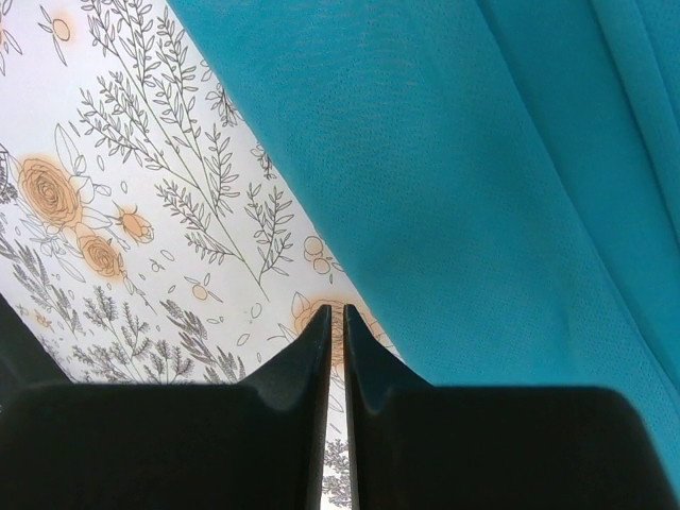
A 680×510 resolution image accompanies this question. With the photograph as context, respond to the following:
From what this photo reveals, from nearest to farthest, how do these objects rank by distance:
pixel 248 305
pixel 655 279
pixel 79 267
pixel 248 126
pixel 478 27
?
pixel 478 27 → pixel 655 279 → pixel 248 126 → pixel 248 305 → pixel 79 267

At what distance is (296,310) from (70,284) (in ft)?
0.505

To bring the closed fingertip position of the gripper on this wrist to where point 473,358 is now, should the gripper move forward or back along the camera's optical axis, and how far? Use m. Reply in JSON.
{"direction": "forward", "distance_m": 0.024}

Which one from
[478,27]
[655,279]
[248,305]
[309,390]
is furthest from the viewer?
[248,305]

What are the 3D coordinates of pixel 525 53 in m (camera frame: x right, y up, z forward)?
(0.055, 0.062, 0.124)

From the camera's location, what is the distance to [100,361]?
0.287 m

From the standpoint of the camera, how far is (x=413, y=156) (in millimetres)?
144

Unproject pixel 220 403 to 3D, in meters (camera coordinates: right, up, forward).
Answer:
(-0.009, -0.011, 0.033)

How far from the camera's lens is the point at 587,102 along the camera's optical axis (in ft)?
0.409

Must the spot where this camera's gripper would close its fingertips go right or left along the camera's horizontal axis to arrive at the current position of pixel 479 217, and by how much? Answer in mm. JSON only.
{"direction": "right", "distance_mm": 50}

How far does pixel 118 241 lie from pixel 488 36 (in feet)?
0.661

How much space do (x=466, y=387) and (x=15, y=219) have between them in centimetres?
29.3

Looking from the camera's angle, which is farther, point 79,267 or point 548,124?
point 79,267

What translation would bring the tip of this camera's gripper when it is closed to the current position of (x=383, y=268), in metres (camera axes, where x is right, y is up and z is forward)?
(0.018, 0.016, 0.016)

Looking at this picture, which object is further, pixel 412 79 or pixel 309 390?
pixel 412 79

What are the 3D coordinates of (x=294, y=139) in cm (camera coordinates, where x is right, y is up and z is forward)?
(-1.6, 4.3, 15.0)

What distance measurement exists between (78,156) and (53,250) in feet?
0.240

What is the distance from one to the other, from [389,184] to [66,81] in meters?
0.156

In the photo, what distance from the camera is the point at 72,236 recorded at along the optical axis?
0.234 meters

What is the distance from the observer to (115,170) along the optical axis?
7.95 inches

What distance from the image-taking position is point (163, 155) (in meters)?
0.189

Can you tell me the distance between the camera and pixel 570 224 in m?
0.139

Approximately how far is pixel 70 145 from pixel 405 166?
0.549 ft

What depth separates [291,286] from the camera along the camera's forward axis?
202mm

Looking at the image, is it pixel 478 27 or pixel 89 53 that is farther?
pixel 89 53

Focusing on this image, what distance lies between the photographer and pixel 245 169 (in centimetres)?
17.9

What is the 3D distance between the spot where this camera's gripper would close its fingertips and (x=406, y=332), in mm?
42
